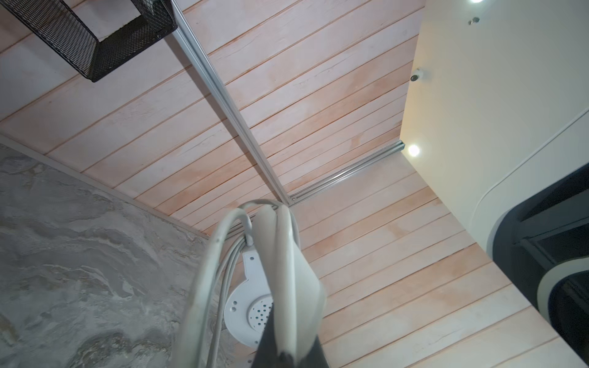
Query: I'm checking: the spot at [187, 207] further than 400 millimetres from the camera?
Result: Yes.
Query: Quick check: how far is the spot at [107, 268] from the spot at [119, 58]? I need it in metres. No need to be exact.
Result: 0.40 metres.
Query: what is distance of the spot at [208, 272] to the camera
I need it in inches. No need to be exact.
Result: 3 inches.
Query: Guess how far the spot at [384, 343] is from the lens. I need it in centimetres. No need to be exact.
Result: 68 centimetres.
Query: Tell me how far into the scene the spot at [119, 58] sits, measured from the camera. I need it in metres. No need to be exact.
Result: 0.27 metres.
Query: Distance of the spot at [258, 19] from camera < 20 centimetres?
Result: No.
